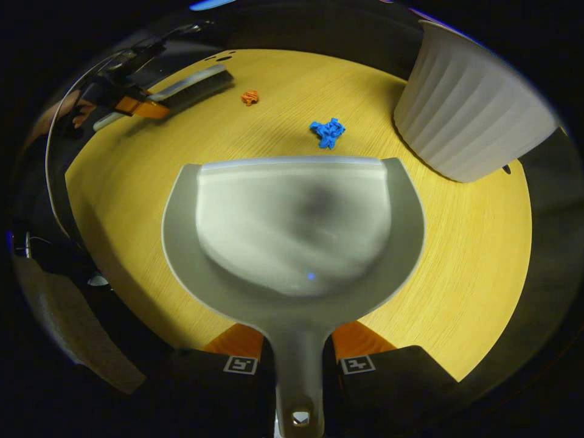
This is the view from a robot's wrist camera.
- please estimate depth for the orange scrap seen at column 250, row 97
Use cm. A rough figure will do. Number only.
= 26
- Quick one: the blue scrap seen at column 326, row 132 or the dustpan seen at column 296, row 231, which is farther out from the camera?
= blue scrap
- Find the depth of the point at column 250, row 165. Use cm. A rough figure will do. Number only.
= 16
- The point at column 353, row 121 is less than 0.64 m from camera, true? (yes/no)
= Yes
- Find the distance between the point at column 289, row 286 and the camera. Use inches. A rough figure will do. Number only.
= 6
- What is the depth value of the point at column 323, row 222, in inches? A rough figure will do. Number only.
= 6
